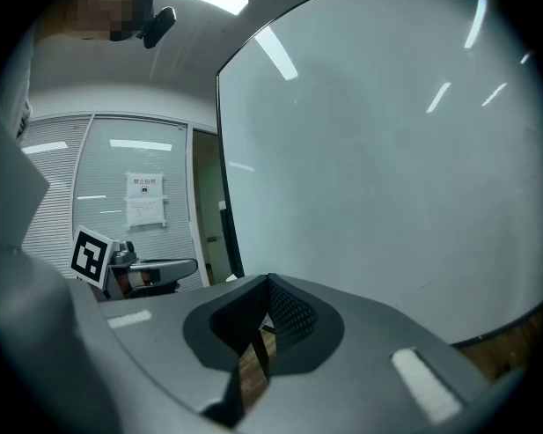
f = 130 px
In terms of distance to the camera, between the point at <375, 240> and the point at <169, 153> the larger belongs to the point at <169, 153>.
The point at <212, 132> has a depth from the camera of 142.1cm.
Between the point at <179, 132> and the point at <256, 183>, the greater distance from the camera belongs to the point at <179, 132>.
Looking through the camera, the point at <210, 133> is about 142.2cm away.
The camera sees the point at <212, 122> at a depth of 142.1cm.
